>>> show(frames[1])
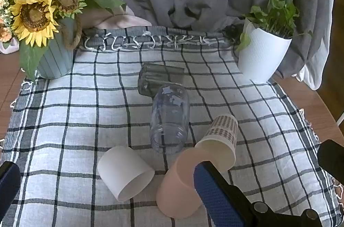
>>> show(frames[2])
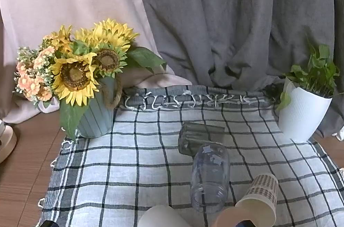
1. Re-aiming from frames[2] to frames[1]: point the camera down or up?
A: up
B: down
B
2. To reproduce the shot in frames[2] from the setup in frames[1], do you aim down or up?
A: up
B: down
A
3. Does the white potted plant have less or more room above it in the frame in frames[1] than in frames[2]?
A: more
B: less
B
